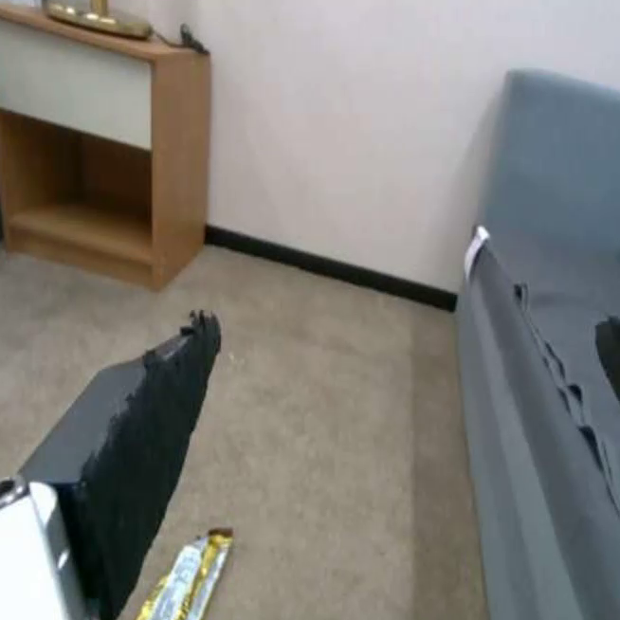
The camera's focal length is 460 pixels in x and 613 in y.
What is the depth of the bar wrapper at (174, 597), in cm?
58.3
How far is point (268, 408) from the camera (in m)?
0.964
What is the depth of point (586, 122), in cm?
118.7
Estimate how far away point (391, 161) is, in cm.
139.4
